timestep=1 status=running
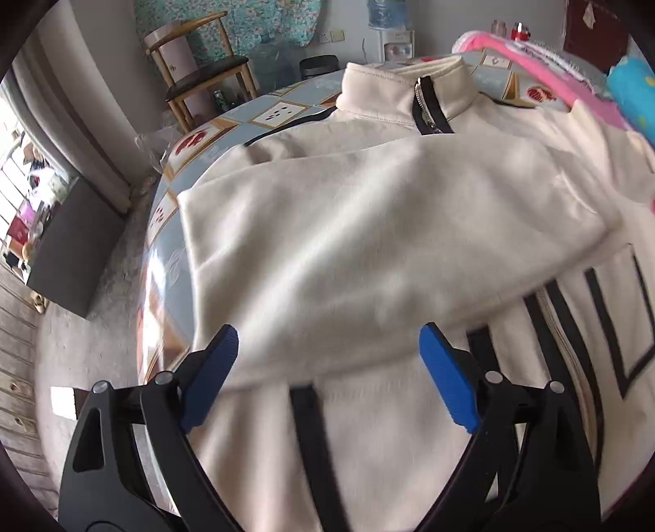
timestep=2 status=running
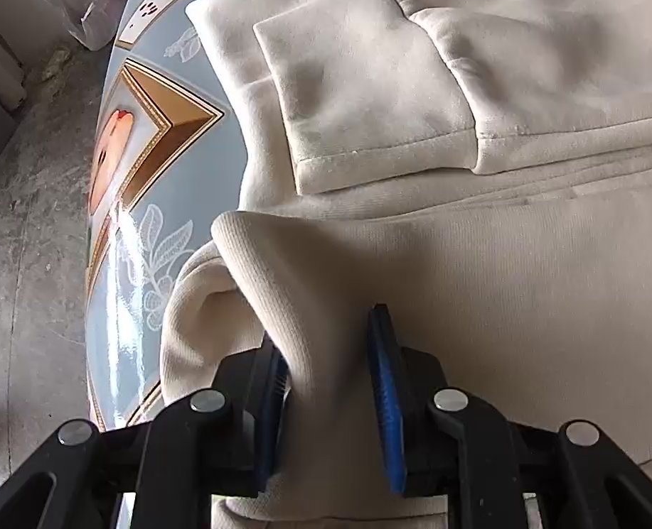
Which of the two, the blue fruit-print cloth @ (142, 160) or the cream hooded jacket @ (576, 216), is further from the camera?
the blue fruit-print cloth

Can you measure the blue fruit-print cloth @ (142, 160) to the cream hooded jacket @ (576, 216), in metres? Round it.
0.19 m

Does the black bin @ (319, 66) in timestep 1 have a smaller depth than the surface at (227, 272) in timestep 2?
no

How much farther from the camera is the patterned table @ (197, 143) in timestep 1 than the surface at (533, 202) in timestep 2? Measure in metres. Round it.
0.17 m

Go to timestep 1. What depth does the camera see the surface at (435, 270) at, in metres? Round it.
0.14 m

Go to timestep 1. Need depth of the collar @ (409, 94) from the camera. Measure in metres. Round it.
0.22 m

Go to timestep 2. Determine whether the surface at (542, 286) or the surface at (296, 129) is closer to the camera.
the surface at (542, 286)

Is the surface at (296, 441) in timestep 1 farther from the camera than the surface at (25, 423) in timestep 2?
no

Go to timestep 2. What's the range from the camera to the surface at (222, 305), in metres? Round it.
0.13 m

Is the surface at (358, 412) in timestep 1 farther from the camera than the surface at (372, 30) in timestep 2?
no

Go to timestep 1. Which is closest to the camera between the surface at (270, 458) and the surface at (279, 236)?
the surface at (270, 458)

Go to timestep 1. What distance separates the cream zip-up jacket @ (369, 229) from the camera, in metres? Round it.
0.15 m

